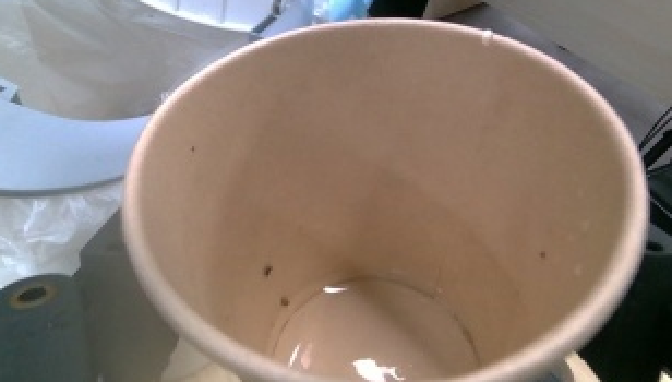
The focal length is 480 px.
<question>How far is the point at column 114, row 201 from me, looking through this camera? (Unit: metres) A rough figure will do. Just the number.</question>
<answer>0.17</answer>
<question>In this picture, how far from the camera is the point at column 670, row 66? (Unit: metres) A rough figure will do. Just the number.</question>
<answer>1.30</answer>
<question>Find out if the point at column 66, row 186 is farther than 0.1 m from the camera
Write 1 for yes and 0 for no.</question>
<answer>1</answer>
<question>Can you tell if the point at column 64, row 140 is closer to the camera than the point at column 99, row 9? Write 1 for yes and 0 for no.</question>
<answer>1</answer>
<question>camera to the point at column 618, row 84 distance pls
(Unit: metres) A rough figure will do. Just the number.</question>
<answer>1.67</answer>
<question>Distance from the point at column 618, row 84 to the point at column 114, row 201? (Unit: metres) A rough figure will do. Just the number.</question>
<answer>1.88</answer>
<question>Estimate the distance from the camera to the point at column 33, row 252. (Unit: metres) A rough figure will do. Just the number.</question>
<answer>0.17</answer>
